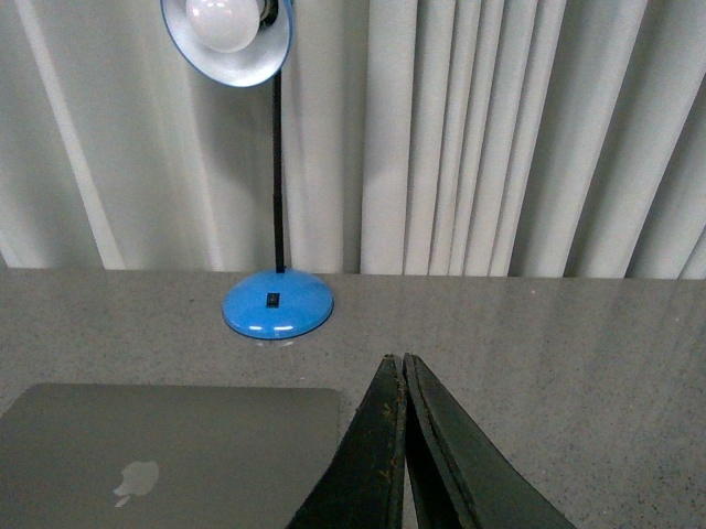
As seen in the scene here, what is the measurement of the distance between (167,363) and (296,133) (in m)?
0.299

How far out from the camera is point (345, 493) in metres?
0.060

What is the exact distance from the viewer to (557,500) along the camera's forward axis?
34.5 cm

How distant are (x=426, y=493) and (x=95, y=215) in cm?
63.2

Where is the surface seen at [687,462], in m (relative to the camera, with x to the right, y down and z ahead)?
(0.290, 0.167, 0.377)

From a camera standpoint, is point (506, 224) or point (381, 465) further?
point (506, 224)

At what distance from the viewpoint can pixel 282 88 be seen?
1.608 ft

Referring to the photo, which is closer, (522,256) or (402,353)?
(402,353)

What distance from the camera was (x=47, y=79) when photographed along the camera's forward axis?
486 mm

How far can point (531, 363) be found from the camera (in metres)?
0.483

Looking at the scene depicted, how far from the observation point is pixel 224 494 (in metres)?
0.340

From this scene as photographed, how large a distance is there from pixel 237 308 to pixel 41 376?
213 mm

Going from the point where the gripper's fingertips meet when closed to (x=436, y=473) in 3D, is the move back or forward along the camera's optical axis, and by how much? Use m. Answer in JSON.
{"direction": "back", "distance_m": 0.028}

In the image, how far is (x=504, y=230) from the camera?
0.603m

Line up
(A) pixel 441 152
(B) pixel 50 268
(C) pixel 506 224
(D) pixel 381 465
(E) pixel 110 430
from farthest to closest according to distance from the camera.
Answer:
(B) pixel 50 268 → (C) pixel 506 224 → (A) pixel 441 152 → (E) pixel 110 430 → (D) pixel 381 465

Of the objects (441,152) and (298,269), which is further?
(298,269)

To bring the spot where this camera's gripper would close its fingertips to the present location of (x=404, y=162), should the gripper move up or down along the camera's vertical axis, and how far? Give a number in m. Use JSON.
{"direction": "up", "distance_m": 0.155}

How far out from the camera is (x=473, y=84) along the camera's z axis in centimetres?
49.2

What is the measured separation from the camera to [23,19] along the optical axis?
45.7 centimetres

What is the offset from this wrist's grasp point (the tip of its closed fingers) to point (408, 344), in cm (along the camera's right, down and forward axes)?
(5.6, 6.4, 40.7)

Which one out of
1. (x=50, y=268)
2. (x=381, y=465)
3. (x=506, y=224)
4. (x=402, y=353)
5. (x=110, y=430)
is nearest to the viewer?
(x=381, y=465)

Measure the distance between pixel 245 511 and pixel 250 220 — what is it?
404mm

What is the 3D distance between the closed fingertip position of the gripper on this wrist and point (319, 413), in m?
0.329

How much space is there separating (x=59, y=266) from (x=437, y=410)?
0.747 meters

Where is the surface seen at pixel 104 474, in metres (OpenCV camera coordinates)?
(-0.202, 0.166, 0.352)

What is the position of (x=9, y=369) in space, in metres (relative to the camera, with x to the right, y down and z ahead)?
(-0.367, 0.107, 0.464)

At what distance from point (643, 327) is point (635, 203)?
0.542 feet
